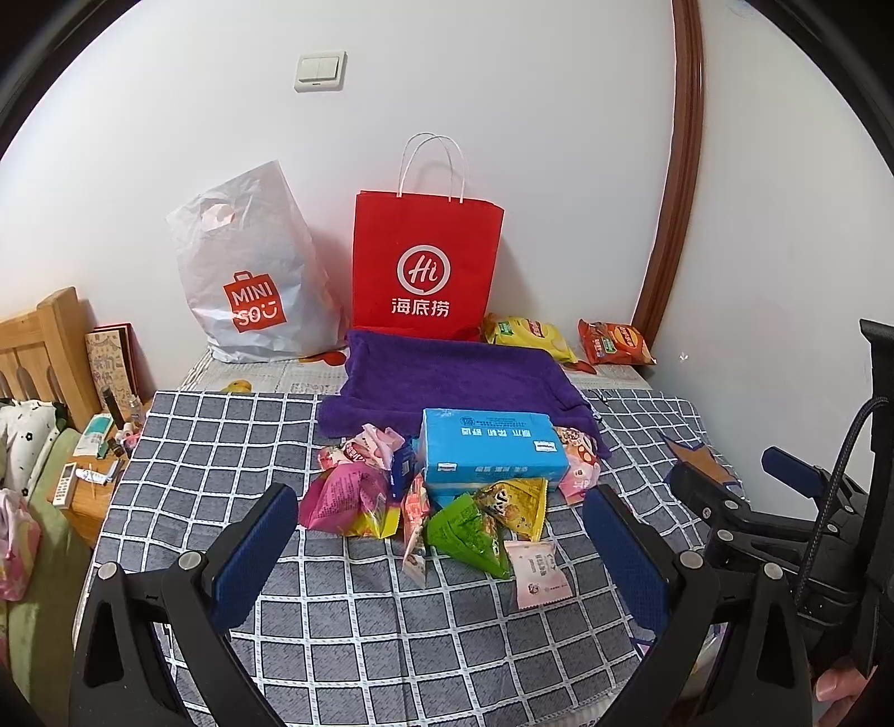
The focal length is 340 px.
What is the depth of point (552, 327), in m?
0.697
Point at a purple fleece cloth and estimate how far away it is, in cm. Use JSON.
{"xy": [398, 377], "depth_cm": 52.9}
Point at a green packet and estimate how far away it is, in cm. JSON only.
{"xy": [461, 531], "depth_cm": 28.3}
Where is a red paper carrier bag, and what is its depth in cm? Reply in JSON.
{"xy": [423, 251], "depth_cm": 50.9}
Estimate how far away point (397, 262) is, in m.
0.516
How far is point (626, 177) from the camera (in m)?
0.580
